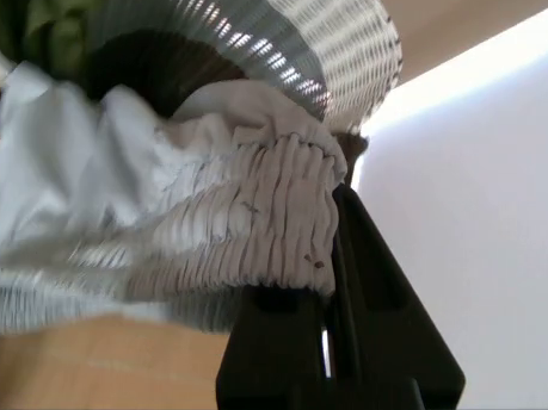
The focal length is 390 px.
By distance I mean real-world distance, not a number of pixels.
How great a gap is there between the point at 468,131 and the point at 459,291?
0.30 m

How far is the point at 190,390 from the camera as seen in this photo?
2.381 feet

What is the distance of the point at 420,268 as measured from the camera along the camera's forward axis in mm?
744

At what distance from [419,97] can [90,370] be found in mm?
826

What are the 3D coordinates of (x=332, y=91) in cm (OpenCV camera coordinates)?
(10.2, -19.6, 66.7)

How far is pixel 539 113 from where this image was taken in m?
0.62

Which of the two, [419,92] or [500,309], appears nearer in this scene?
[500,309]

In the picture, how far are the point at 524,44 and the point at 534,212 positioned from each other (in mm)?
298

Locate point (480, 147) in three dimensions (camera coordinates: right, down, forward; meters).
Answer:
(0.380, -0.106, 0.699)

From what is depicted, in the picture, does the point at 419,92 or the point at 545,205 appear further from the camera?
the point at 419,92

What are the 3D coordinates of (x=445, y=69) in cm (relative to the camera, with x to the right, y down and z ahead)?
(35.3, -27.8, 78.4)

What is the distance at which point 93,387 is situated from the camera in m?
0.65

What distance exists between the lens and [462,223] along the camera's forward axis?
0.70 metres

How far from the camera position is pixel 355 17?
0.58 m

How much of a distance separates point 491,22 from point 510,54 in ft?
0.27

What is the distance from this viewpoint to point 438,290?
2.290 feet

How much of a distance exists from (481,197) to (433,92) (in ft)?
0.84

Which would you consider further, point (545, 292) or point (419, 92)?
point (419, 92)

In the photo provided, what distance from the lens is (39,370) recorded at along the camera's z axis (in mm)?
616

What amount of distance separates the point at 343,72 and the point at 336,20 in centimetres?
8.0

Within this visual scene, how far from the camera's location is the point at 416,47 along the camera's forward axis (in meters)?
0.82
